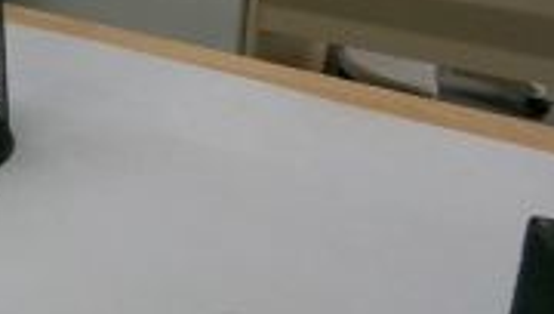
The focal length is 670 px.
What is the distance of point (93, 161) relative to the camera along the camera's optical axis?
33.4 cm

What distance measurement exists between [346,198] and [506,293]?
0.083 m

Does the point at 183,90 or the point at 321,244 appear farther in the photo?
the point at 183,90

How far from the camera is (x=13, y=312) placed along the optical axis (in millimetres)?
225

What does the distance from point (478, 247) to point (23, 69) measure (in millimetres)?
304

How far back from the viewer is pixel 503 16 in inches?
55.47

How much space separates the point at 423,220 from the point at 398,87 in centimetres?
170.6

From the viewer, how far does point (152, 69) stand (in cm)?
46.0

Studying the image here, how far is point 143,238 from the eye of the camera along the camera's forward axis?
27.8 cm

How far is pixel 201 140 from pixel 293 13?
4.030ft

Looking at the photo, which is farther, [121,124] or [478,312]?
[121,124]

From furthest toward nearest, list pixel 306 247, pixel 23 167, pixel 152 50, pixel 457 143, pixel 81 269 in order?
pixel 152 50
pixel 457 143
pixel 23 167
pixel 306 247
pixel 81 269

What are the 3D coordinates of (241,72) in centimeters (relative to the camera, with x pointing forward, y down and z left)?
(53.4, -6.6, 3.0)

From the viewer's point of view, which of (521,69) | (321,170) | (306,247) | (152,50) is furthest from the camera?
(521,69)

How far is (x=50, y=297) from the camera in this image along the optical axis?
23.6 cm

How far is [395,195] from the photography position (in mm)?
338

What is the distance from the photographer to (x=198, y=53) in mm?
564

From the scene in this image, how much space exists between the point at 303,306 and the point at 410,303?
4.1 cm

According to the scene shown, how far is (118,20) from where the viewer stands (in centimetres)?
167.7

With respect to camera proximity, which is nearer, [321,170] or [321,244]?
[321,244]

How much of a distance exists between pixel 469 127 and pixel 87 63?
261 millimetres

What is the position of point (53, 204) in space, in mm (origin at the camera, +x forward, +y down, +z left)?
(292, 21, 101)

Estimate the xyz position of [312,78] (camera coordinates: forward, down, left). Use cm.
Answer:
(53.5, -6.0, -2.4)
